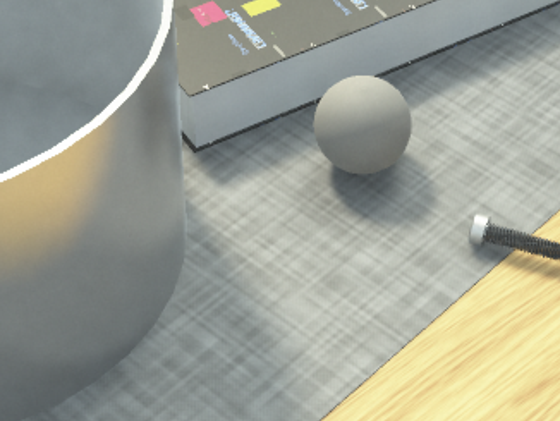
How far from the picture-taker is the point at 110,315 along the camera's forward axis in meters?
0.531

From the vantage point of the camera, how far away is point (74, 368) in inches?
20.94

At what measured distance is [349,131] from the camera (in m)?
0.592

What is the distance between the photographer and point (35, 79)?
2.141 ft

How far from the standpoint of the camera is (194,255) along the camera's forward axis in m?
0.589

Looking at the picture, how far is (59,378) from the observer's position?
0.529m

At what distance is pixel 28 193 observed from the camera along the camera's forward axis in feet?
1.520
